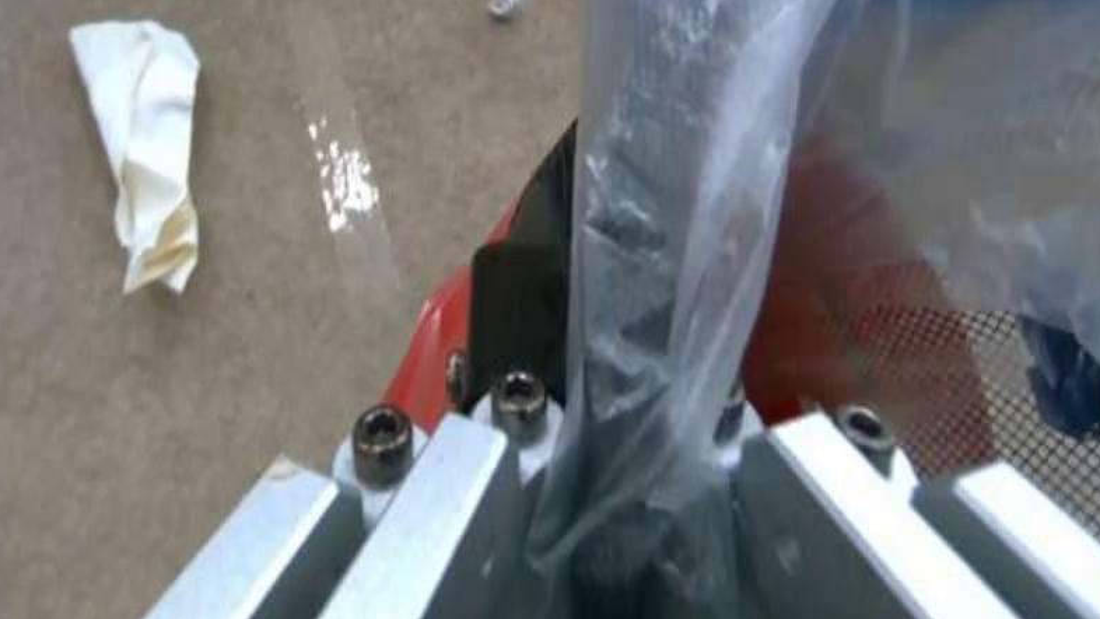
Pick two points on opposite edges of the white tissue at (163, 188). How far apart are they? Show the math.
True size ~ 20.5 cm
Edge pixels: (128, 22), (184, 283)
Size in pixels = sqrt((184 - 128)**2 + (283 - 22)**2) = 267 px
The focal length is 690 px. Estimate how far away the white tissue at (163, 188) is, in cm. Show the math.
Distance from the camera = focal length * true size / size in pixels = 690 * 20.5 / 267 = 53.0 cm
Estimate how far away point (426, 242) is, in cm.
54.8
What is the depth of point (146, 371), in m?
0.478
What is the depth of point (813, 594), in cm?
7.9
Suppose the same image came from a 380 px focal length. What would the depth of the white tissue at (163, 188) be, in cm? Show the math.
Distance from the camera = focal length * true size / size in pixels = 380 * 20.5 / 267 = 29.2 cm
